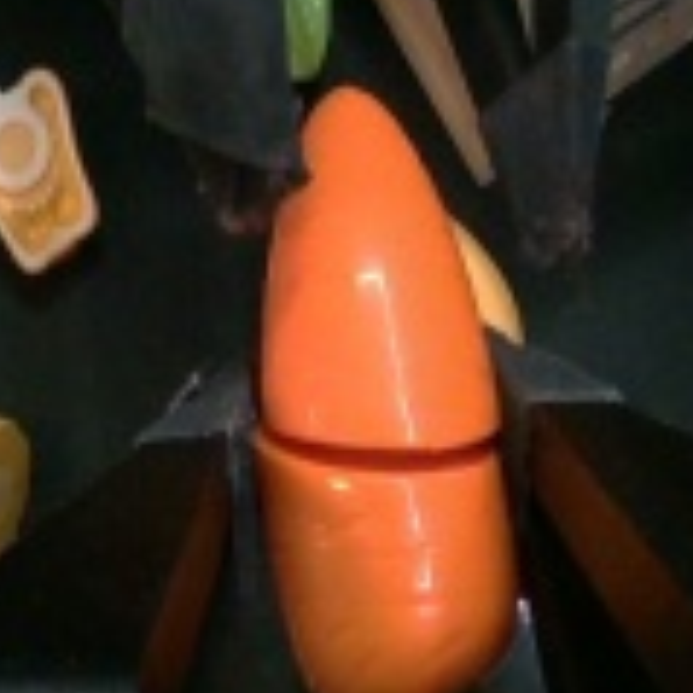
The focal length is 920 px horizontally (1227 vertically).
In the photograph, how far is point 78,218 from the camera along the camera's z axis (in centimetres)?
33.7

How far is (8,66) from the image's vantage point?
1.230 ft

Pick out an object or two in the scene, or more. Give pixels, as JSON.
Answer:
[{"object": "carrot", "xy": [387, 462]}]

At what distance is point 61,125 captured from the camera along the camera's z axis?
1.113 ft

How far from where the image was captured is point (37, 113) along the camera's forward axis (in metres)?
0.338

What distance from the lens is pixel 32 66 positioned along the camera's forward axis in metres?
0.375

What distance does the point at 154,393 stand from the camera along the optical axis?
12.96 inches

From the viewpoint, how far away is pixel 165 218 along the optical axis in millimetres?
352

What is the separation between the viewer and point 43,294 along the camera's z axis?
1.118ft
